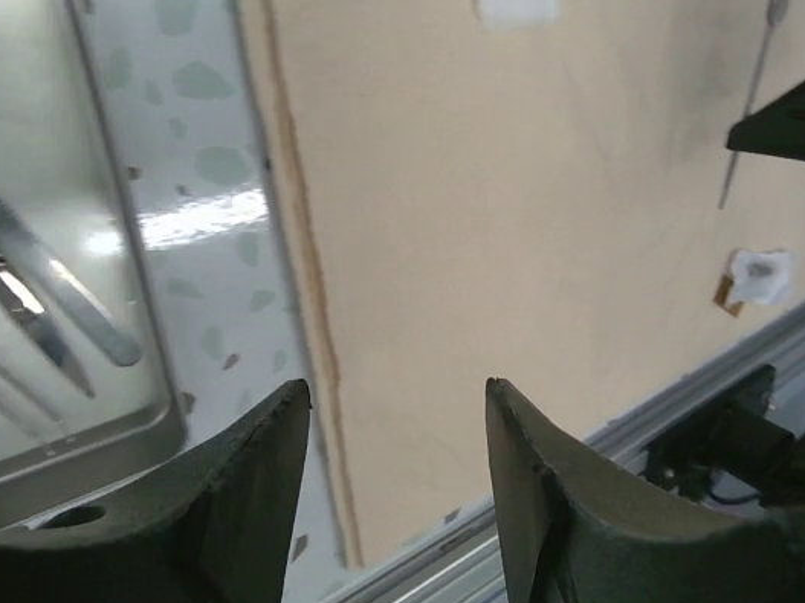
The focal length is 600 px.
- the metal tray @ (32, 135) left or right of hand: Left
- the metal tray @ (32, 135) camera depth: 7.7 inches
